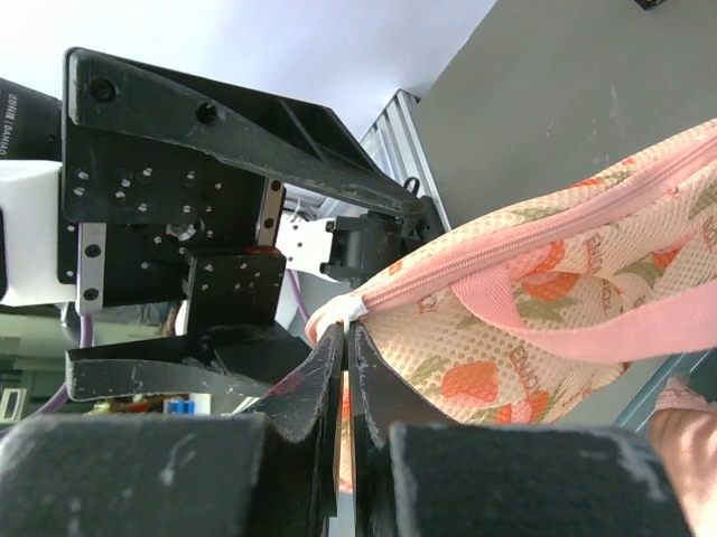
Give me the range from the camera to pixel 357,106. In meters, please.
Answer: Roughly 0.704 m.
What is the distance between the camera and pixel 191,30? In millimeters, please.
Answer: Roughly 558 mm.
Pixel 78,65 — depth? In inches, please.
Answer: Roughly 5.2 in.
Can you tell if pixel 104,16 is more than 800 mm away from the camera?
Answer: No.
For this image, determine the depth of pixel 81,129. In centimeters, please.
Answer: Roughly 15.1 cm.
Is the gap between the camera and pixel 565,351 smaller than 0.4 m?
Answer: Yes.
